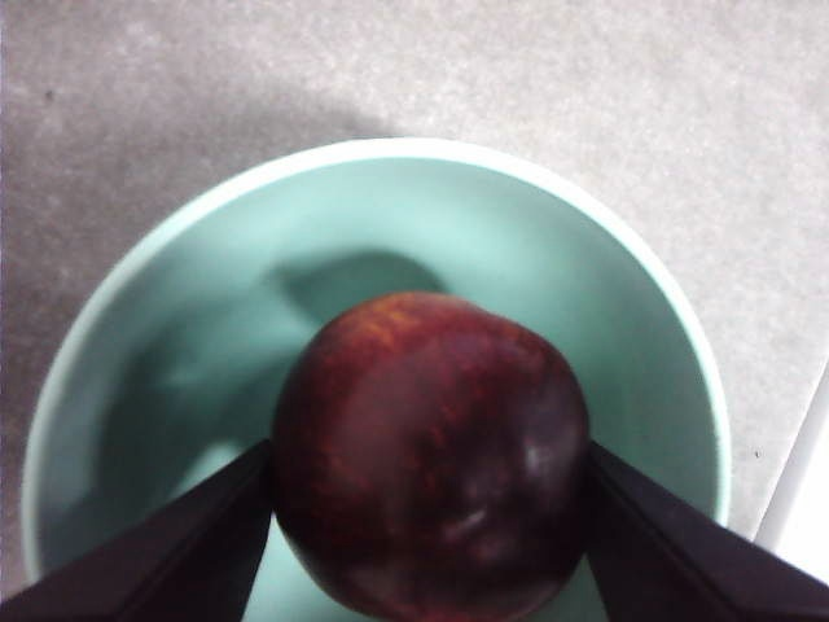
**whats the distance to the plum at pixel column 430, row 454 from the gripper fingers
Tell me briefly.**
36 millimeters away.

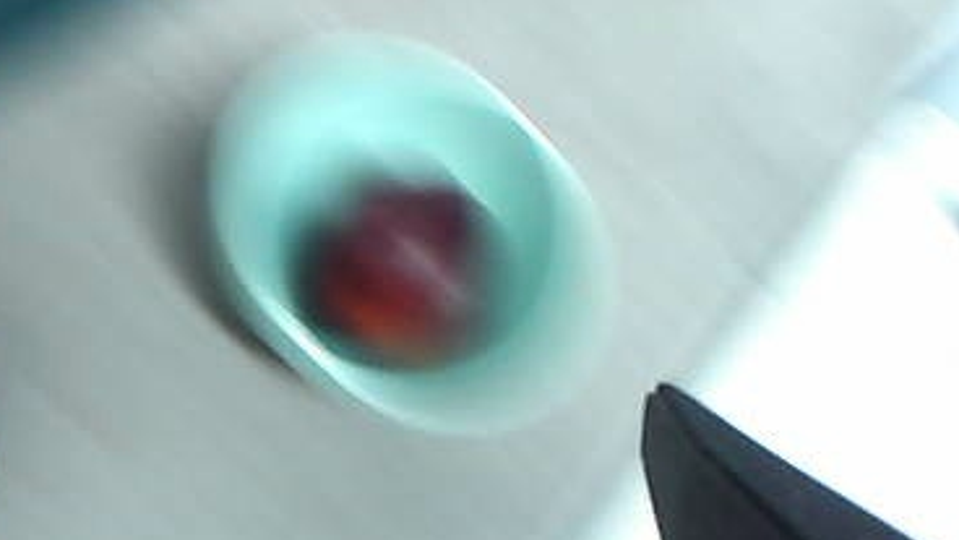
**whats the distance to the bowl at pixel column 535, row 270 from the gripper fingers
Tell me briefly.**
287 millimeters away.

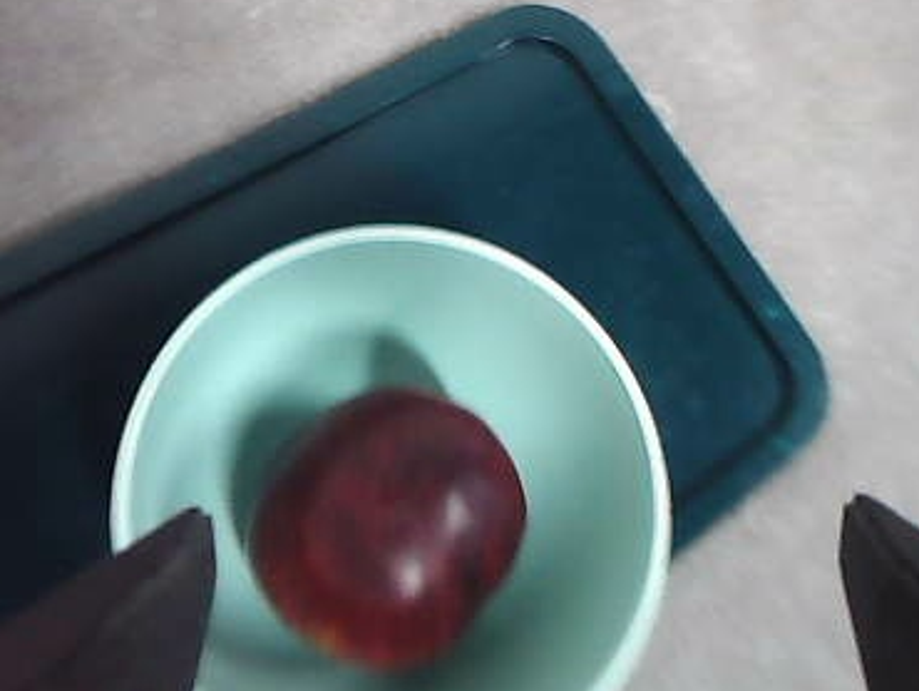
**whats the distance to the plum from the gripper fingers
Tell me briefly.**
127 millimeters away.

